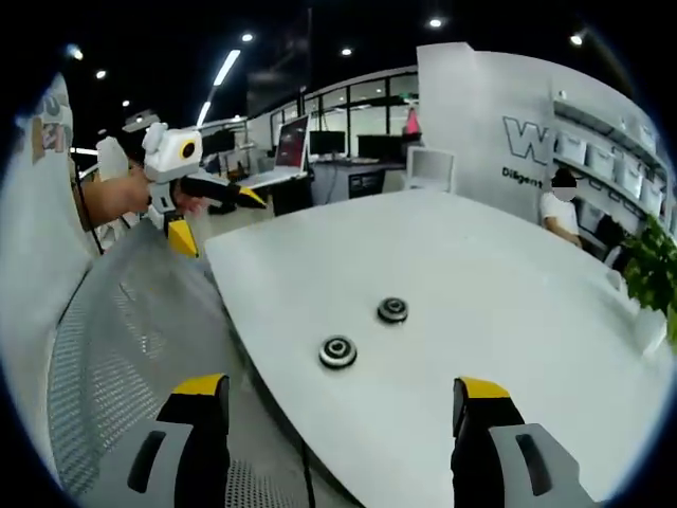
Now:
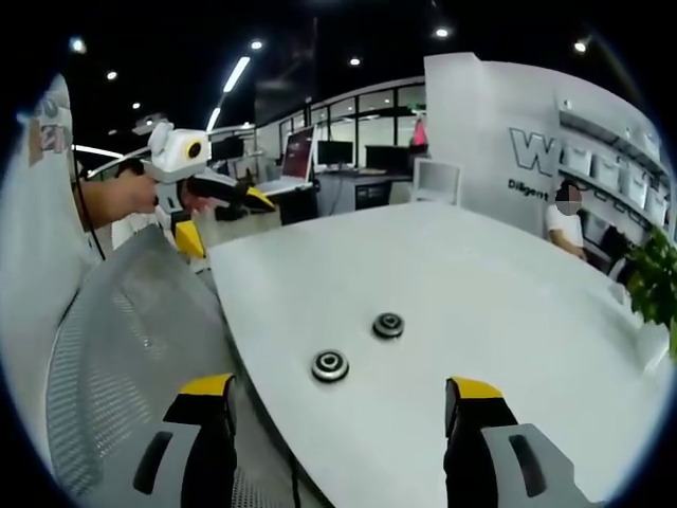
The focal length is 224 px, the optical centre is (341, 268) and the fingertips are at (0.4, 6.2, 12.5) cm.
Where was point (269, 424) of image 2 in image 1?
[278, 414]
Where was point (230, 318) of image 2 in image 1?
[231, 310]
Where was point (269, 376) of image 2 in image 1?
[275, 365]
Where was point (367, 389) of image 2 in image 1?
[375, 376]
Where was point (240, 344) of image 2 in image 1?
[243, 335]
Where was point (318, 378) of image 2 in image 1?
[327, 365]
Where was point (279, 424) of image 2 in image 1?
[289, 414]
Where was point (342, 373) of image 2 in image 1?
[350, 359]
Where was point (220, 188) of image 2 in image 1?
[213, 188]
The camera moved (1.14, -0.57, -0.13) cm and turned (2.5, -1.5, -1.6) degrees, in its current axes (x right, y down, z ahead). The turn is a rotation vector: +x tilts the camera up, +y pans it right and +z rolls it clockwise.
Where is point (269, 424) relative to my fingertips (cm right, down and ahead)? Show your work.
In image 1: (278, 414)
Lens distortion: too large to triangulate
Estimated depth: about 19.6 cm
Right of the camera: about -8.0 cm
Down from the camera: about 17.4 cm
Offset = (right, down, depth) - fingertips = (-8.0, 17.4, 19.6) - (0.4, 6.2, 12.5) = (-8.4, 11.2, 7.1) cm
Between the fingers? no
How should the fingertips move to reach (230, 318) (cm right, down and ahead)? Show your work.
In image 1: (231, 310)
Lens distortion: too large to triangulate
Estimated depth: about 32.2 cm
Right of the camera: about -17.8 cm
Down from the camera: about 7.9 cm
Offset = (right, down, depth) - fingertips = (-17.8, 7.9, 32.2) - (0.4, 6.2, 12.5) = (-18.2, 1.7, 19.7) cm
Between the fingers? no
